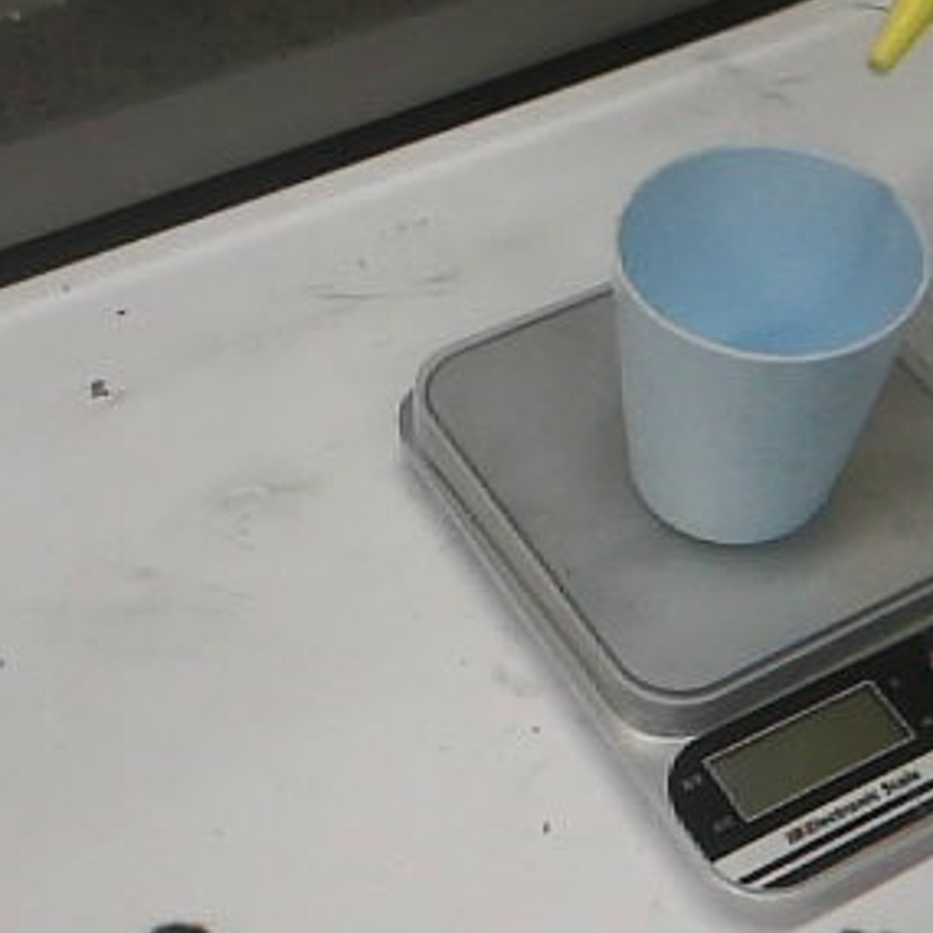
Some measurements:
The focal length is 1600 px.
### Want the cup at pixel 774,266 closer to the image centre? Push it from which side, left or right?
a. right
b. left
a

### If this photo were printed as a transparency, would the scale at pixel 839,698 appear on the right or left when viewed face-up?
a. left
b. right
b

